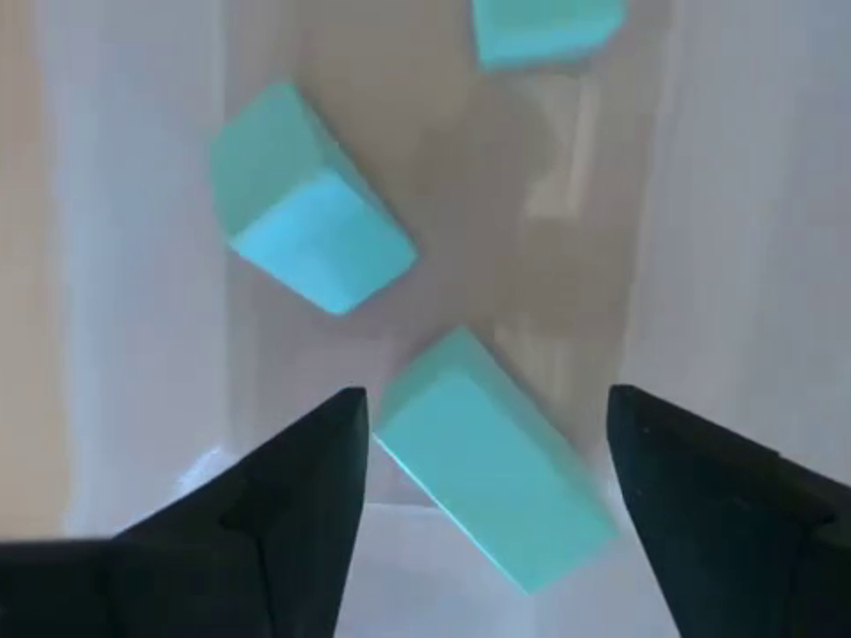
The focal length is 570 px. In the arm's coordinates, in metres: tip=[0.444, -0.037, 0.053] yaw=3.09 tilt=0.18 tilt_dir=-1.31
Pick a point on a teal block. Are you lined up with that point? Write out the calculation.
Teal block: at (495, 456)
Spot straight below the gripper: (488, 367)
Offset right in the image ≈ 0.002 m
Offset up in the image ≈ -0.019 m
Image right, in the arm's axes = (cos(yaw), sin(yaw)) = (cos(3.09), sin(3.09)) = (-0.999, 0.052)
Image up, in the arm's axes = (-sin(yaw), cos(yaw)) = (-0.052, -0.999)
Move = offset right * image right + offset up * image up = 0.002 * (-0.999, 0.052) + (-0.019) * (-0.052, -0.999) = (-0.001, 0.019) m
New position = tip + move = (0.444, -0.037) + (-0.001, 0.019) = (0.443, -0.018) m
Distance to move = sqrt((-0.001)^2 + 0.019^2) = 0.019 m
Lined up (within 0.02 m)? 0.019 < 0.02, so yes
